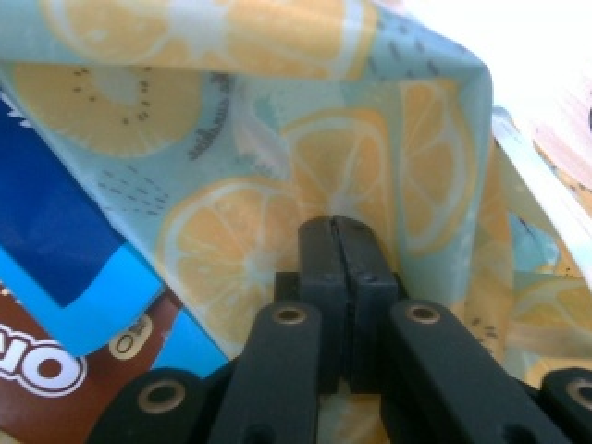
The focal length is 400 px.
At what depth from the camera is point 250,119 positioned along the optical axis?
0.354 feet

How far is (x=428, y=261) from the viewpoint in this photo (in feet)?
0.31

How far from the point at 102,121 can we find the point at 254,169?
38mm

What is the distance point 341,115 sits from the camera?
101 mm

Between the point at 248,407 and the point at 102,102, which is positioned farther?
the point at 102,102

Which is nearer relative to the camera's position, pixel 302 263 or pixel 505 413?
pixel 505 413

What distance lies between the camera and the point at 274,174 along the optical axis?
109 mm

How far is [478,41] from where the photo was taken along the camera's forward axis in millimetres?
213

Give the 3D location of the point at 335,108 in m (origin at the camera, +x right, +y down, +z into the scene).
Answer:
(0.010, -0.028, 0.100)

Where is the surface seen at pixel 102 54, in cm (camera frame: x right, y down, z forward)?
(-3.9, -3.4, 8.1)

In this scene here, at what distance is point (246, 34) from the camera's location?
79 millimetres

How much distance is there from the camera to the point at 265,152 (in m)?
0.11

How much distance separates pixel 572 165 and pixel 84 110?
0.21 m

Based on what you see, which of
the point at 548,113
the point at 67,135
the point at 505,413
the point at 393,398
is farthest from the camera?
the point at 548,113

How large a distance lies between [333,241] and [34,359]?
78 millimetres

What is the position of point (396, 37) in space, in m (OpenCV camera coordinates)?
(0.020, -0.036, 0.079)

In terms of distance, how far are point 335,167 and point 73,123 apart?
6.5 cm

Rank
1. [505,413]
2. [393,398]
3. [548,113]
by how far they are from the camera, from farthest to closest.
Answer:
[548,113] > [393,398] > [505,413]

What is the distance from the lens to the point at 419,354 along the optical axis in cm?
6.1

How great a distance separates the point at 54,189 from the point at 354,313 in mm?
88

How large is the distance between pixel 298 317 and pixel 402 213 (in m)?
0.04

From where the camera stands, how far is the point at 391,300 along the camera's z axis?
78 millimetres

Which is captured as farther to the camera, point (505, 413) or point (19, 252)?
point (19, 252)
